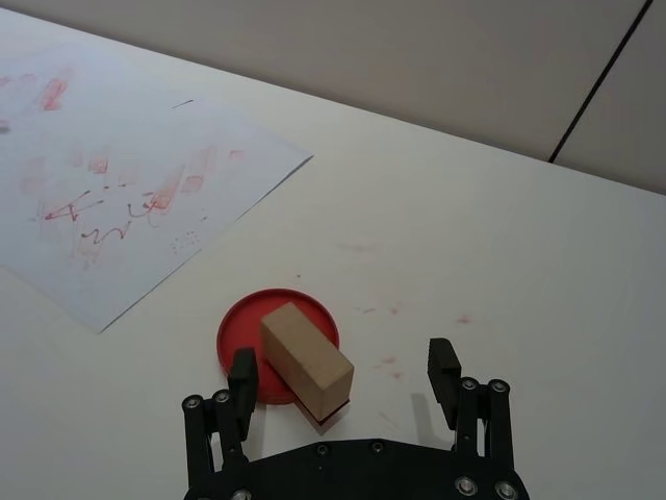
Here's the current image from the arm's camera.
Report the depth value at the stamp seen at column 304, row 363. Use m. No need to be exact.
About 0.18 metres
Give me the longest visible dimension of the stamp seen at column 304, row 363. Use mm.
About 57 millimetres
